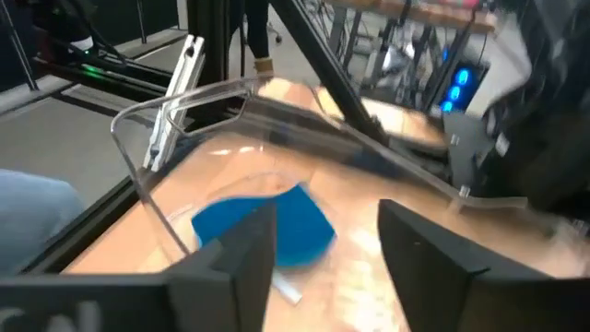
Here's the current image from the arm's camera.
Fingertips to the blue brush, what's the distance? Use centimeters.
15.2 cm.
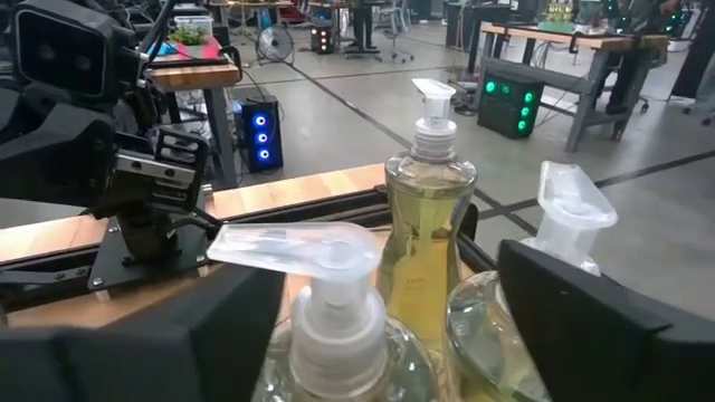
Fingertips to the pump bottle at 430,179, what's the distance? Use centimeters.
14.5 cm.
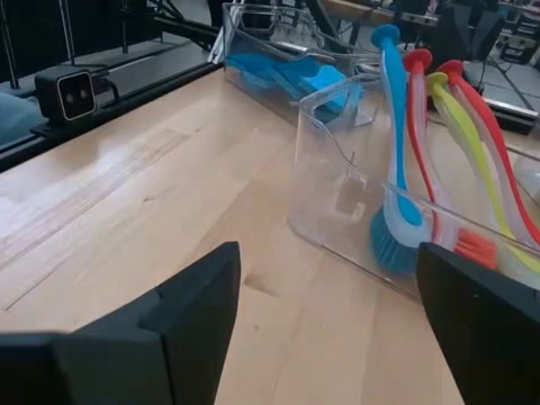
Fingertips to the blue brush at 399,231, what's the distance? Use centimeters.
17.7 cm.
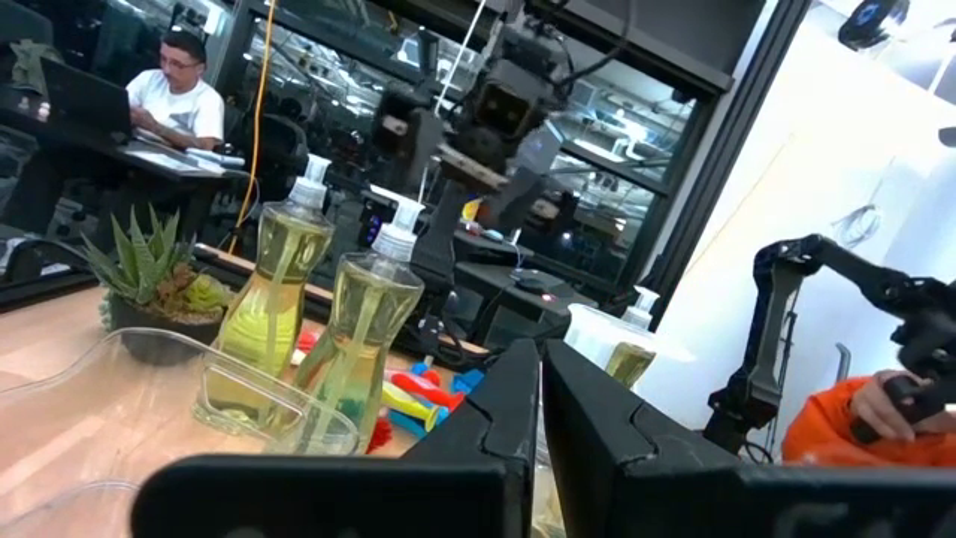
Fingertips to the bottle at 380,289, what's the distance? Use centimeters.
28.4 cm.
